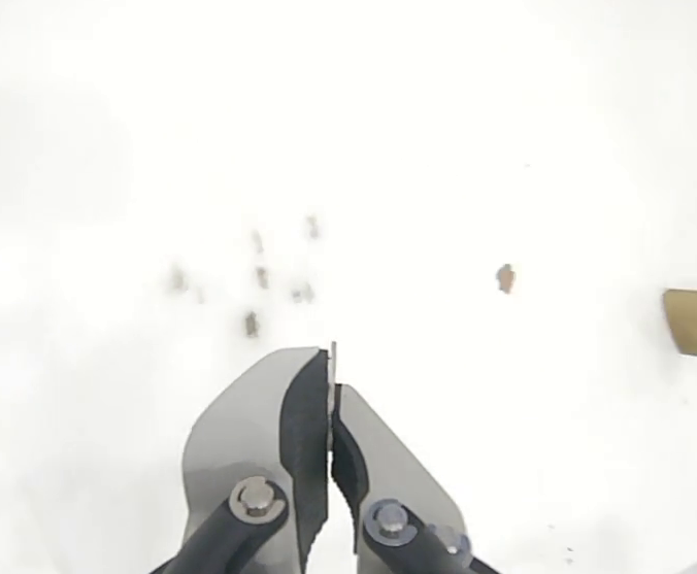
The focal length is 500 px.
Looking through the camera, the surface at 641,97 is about 27.7 cm away.
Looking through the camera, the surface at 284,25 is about 20.1 cm away.
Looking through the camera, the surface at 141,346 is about 18.2 cm away.
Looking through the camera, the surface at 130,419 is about 18.1 cm away.
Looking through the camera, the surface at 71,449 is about 17.3 cm away.
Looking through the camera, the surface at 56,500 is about 17.1 cm away.
